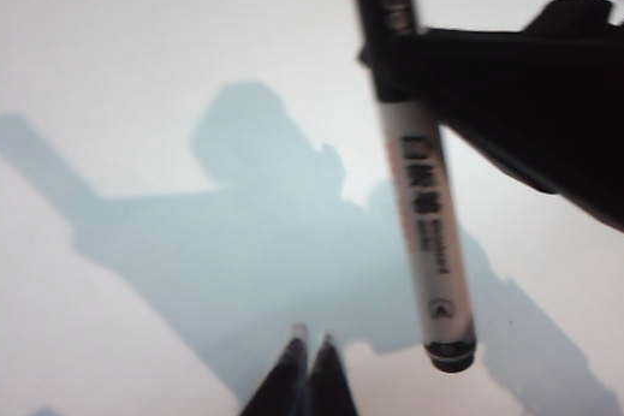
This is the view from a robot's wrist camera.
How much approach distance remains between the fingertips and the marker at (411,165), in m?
Something like 0.05 m.
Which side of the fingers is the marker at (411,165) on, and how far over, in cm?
It comes to 2 cm right.
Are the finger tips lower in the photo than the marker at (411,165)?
Yes.
